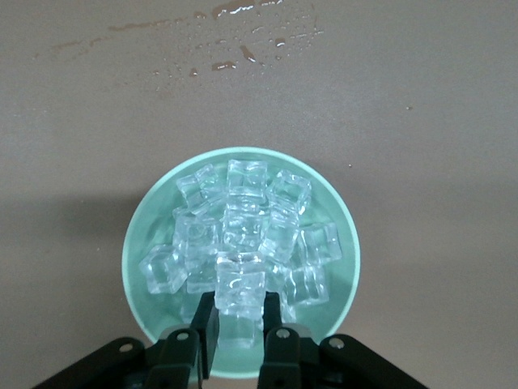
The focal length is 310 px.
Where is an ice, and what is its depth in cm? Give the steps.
Location: (164, 271)
Opposite edges: (154, 247), (172, 292)
Apparent size = √((172 − 154)² + (292 − 247)²) = 48 px
Actual size ≈ 2.9 cm
Depth = focal length × actual size / apparent size = 310 × 2.9 / 48 = 18.7 cm
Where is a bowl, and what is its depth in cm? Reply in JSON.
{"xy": [151, 224], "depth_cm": 17.8}
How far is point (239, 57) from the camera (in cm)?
21.4
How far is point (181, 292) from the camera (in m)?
0.19
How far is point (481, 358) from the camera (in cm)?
25.4
